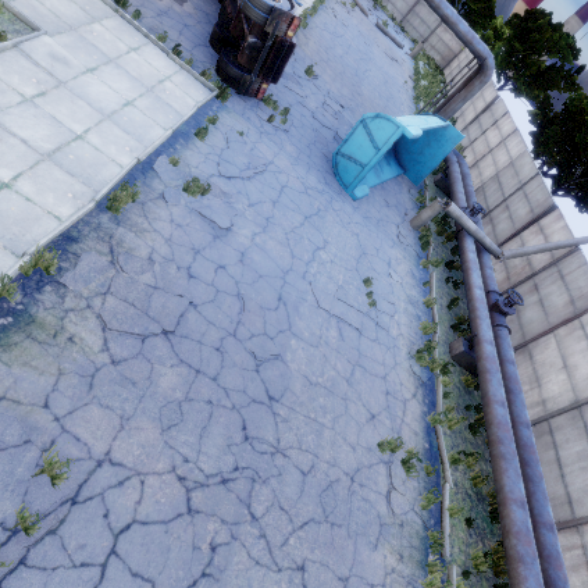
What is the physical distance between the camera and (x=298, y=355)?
916cm

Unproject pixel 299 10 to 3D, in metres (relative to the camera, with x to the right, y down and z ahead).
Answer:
(0.33, -15.00, 22.66)

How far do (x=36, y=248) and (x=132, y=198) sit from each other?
2.20m

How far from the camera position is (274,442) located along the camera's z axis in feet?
25.3

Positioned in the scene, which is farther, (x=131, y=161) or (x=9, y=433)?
(x=131, y=161)

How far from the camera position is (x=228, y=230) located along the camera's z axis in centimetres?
989

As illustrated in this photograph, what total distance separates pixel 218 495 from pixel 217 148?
26.7ft

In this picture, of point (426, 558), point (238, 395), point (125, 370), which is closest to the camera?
point (125, 370)

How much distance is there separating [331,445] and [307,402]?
0.89m

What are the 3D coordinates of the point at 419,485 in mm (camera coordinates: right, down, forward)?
(2623, 3946, 9294)

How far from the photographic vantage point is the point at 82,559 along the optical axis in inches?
212

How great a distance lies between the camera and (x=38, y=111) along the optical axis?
328 inches

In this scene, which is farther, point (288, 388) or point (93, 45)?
point (93, 45)

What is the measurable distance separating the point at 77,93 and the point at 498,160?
70.1 ft

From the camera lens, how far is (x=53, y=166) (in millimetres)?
7955

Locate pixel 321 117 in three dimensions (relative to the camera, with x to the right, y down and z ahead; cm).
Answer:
(110, -678, 1659)

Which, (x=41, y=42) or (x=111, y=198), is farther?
(x=41, y=42)

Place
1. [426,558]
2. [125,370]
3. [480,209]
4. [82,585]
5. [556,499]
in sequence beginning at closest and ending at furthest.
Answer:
[82,585], [125,370], [426,558], [556,499], [480,209]

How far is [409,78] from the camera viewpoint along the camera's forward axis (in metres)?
30.9

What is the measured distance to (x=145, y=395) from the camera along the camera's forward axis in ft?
22.3

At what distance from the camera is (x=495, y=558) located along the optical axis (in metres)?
9.34

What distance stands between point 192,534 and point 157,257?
14.8 ft

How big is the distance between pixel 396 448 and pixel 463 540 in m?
2.37
